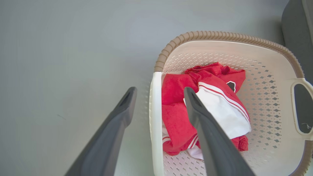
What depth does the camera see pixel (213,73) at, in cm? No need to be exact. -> Roughly 22 centimetres from the viewpoint.
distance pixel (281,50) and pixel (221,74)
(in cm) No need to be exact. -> About 10 centimetres.
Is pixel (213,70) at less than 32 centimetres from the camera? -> Yes.
